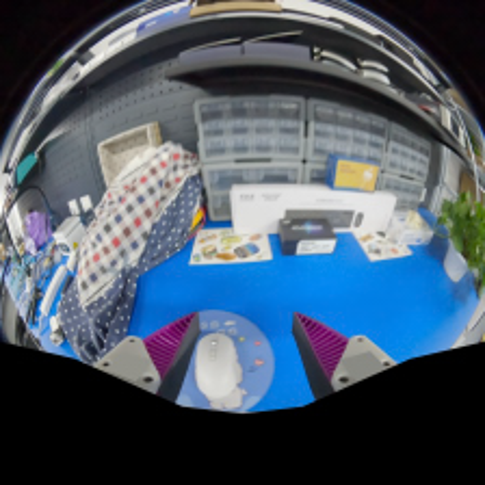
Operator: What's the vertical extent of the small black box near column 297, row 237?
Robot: 5.4 cm
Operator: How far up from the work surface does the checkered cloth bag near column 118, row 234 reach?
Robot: 24.7 cm
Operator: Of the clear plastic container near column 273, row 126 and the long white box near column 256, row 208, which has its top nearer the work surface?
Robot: the long white box
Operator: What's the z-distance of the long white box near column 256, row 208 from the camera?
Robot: 49.7 cm
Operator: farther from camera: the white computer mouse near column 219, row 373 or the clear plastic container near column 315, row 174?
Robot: the clear plastic container
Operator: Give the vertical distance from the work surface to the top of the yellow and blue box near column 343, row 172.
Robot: 22.8 cm
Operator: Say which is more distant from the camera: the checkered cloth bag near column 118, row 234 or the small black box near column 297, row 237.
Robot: the small black box
